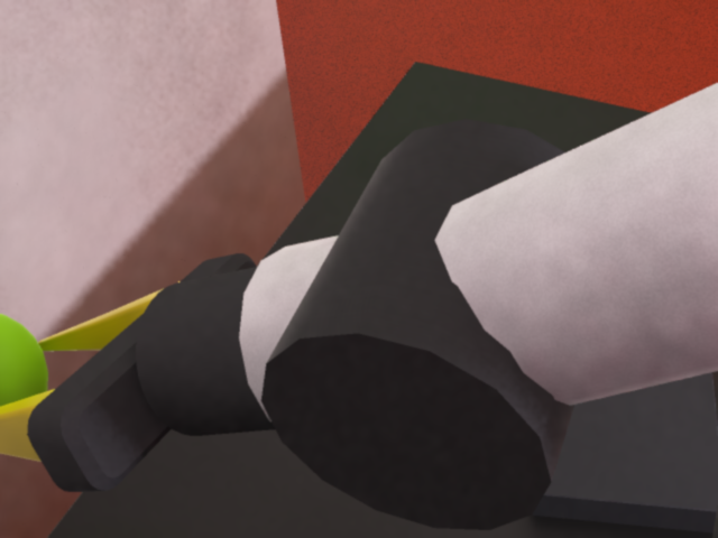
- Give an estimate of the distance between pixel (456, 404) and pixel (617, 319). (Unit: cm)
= 6.1
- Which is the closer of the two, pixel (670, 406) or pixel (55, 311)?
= pixel (670, 406)
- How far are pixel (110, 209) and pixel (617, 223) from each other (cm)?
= 66.7
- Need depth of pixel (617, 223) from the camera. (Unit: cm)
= 28.8
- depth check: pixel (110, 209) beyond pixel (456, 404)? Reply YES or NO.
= YES
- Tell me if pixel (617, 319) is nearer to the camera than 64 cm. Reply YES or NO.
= YES
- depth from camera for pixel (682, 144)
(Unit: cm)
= 27.8
